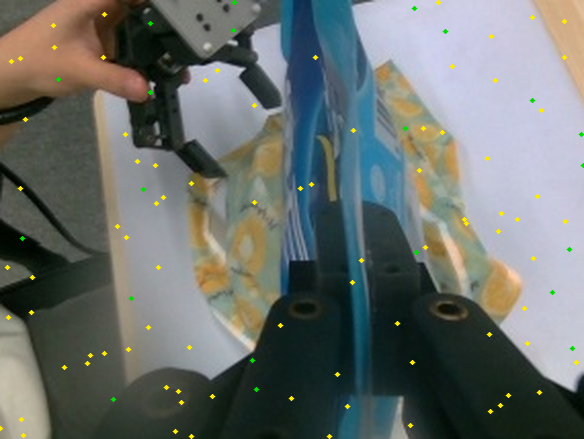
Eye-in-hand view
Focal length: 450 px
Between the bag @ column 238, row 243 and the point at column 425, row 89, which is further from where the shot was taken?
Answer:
The point at column 425, row 89
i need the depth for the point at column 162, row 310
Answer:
17.8 inches
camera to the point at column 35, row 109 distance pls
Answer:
14.4 inches
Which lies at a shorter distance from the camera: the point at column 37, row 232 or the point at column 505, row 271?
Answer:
The point at column 505, row 271
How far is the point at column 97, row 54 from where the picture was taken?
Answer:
12.7 inches
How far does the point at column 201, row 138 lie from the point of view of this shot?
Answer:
19.5 inches
